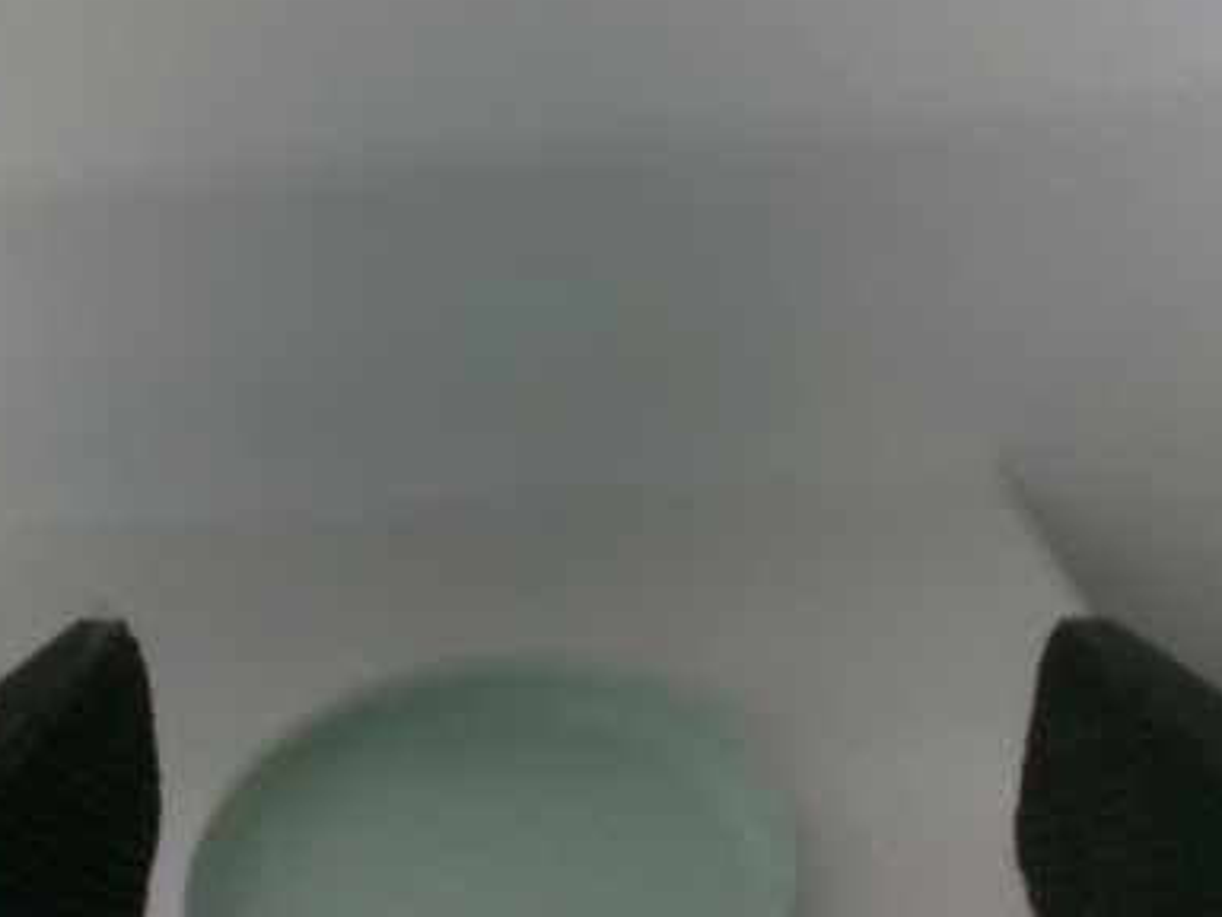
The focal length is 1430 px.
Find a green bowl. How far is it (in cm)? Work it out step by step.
Position in the image: (491, 791)
Edges: (233, 789), (784, 789)
Span in the image = 784 - 233 = 551 px
Real span ≈ 19.3 cm
Depth = focal length × real span / span in the image = 1430 × 19.3 / 551 = 50.1 cm
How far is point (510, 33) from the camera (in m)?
0.60
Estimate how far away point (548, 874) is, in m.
0.47
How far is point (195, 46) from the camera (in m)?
0.60
